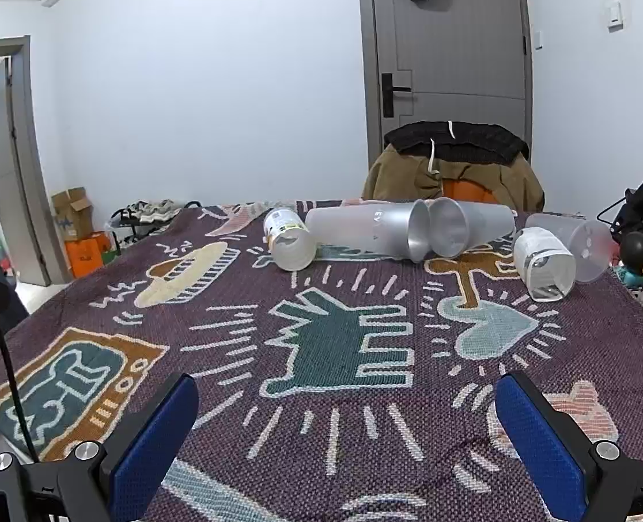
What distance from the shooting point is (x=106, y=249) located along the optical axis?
7.543 feet

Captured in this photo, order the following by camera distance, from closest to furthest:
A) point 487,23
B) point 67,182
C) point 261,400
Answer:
point 261,400 → point 487,23 → point 67,182

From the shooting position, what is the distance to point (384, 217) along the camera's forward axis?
0.47 metres

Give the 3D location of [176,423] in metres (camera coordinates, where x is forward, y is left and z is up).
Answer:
(0.092, 0.044, -0.048)

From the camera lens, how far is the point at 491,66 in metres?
1.47

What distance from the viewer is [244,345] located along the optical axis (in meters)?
0.34

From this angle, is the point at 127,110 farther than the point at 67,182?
No

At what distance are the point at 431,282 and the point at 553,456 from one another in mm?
370

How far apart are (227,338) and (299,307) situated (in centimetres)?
9.1

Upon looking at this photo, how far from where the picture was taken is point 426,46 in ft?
4.91

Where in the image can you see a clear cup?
(571, 242)

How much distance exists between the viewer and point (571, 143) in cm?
114.0

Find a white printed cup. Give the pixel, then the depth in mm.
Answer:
(290,239), 470 mm

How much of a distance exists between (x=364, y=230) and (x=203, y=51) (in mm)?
1832

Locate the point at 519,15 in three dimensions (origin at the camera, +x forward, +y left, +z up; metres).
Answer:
(1.299, -0.997, 1.300)

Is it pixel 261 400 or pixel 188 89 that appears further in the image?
pixel 188 89

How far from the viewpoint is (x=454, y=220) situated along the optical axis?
0.46 meters

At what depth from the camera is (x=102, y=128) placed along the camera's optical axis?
199.7 centimetres

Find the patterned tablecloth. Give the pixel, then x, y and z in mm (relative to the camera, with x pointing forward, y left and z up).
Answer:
(340, 337), at (343, -19, -75)

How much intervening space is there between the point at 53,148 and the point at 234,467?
298.5cm
